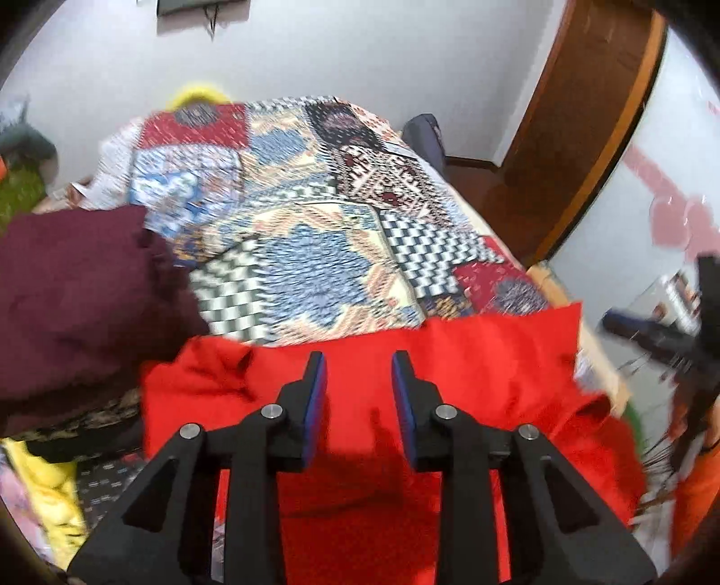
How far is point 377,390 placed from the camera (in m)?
0.22

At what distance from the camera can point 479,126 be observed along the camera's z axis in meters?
1.59

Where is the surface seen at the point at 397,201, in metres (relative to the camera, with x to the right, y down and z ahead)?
(0.071, -0.171, 0.508)

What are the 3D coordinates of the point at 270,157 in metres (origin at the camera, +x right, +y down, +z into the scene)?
(-0.180, -0.266, 0.487)

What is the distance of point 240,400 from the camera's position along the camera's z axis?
0.18 m

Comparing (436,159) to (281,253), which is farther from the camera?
(436,159)

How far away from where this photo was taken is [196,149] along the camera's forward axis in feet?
1.33

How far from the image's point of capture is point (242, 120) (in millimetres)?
505

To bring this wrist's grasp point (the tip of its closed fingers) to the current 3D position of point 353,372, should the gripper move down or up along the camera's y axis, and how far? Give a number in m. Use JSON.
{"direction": "down", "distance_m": 0.036}

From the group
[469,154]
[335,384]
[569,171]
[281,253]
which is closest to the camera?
[335,384]

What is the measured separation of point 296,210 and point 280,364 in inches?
8.92

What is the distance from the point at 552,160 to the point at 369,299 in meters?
1.93

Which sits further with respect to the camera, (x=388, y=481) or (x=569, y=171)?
(x=569, y=171)

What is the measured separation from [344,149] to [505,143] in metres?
1.92

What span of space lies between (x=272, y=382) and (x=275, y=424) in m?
0.12

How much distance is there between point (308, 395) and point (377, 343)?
16.7 centimetres

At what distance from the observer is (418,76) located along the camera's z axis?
117.2cm

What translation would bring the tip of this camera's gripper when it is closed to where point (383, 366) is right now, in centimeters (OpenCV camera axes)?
(2.1, 3.2, 10.8)

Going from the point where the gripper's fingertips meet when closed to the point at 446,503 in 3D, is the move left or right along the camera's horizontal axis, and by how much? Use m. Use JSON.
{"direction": "right", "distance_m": 0.021}

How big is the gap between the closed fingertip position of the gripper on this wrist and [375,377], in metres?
0.11

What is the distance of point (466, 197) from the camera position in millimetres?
1556

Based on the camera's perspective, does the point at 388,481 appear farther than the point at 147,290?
Yes

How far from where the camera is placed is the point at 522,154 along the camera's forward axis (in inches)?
63.72

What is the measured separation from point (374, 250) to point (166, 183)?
37.0 centimetres

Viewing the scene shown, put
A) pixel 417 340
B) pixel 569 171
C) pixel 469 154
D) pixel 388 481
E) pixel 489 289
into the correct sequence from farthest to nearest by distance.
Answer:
pixel 469 154 → pixel 569 171 → pixel 489 289 → pixel 417 340 → pixel 388 481

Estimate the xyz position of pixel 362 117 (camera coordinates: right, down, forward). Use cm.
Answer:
(0.5, -46.0, 62.9)

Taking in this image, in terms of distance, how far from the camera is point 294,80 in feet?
3.28
